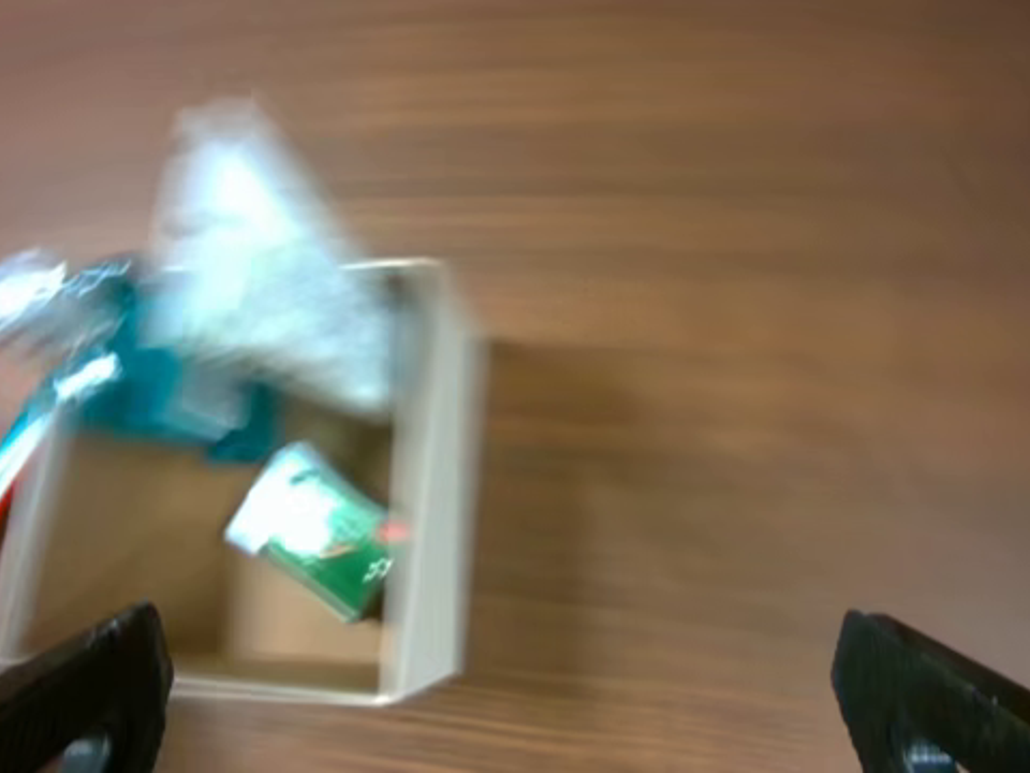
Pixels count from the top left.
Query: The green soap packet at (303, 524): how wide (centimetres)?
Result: About 5.3 cm.
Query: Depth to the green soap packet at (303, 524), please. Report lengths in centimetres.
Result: About 36.4 cm.
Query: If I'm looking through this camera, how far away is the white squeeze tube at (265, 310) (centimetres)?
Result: About 23.1 cm.
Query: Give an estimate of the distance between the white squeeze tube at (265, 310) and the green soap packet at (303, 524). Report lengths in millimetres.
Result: About 169 mm.
